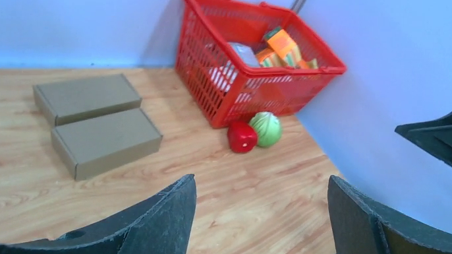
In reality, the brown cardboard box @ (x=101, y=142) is 11.0 centimeters wide.
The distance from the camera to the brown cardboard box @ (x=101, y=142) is 55.0 centimeters.
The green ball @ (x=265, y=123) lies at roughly 79.4 centimeters from the camera.
